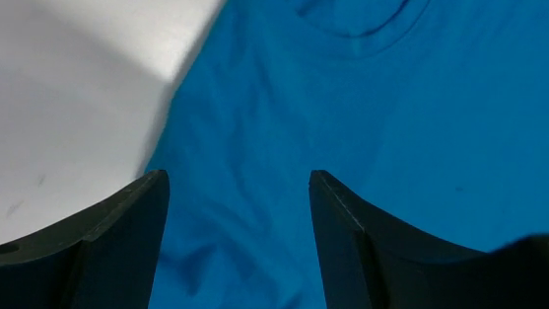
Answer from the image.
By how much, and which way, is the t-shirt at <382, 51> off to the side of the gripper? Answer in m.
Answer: right 0.10
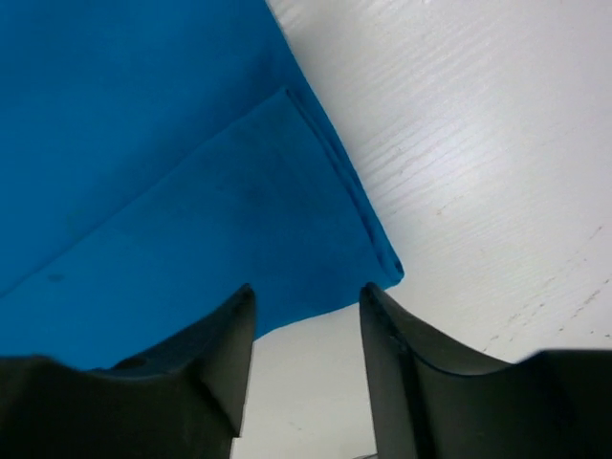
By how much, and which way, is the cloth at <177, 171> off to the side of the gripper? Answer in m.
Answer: left 0.06
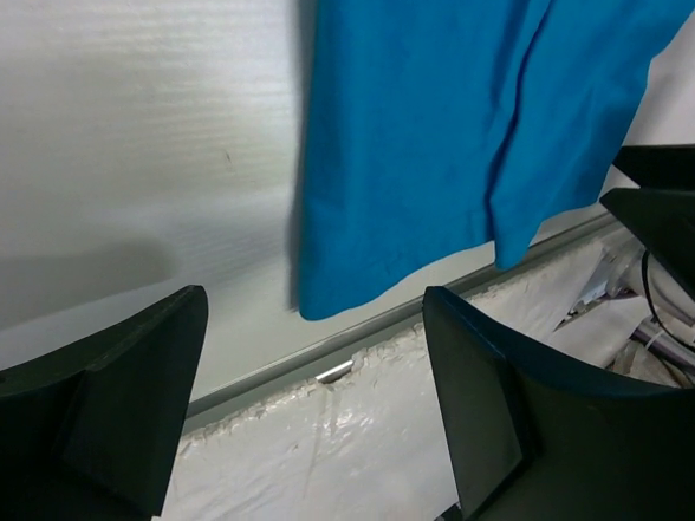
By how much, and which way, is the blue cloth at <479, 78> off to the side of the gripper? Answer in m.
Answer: right 0.06
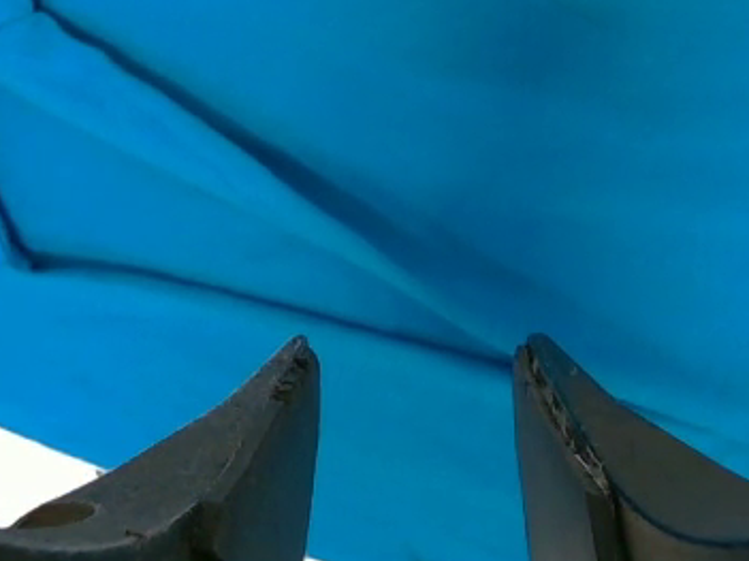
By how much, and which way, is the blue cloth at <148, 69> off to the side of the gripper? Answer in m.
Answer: left 0.07
